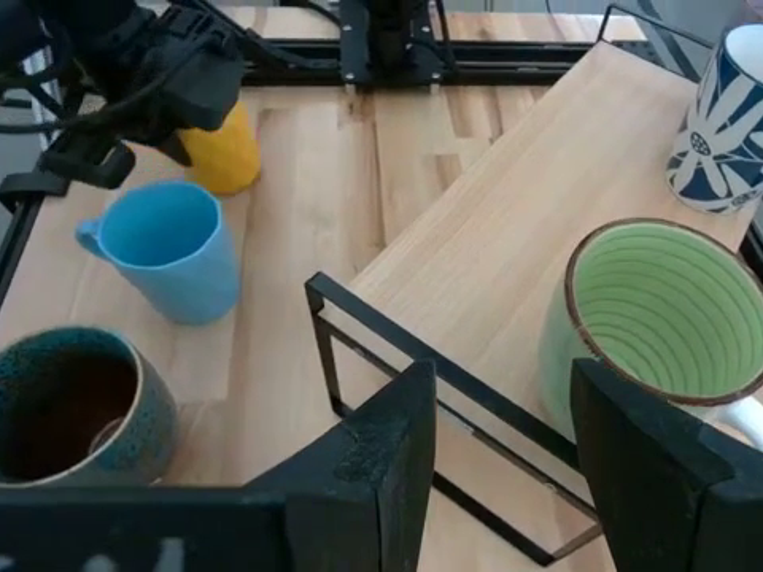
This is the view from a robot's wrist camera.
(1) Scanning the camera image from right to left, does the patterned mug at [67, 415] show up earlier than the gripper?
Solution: no
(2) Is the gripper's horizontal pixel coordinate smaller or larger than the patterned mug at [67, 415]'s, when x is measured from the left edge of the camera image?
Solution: larger
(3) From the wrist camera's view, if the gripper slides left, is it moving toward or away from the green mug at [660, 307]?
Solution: away from
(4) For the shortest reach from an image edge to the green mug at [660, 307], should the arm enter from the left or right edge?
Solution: right
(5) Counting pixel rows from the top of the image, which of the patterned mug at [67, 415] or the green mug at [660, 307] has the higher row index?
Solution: the patterned mug
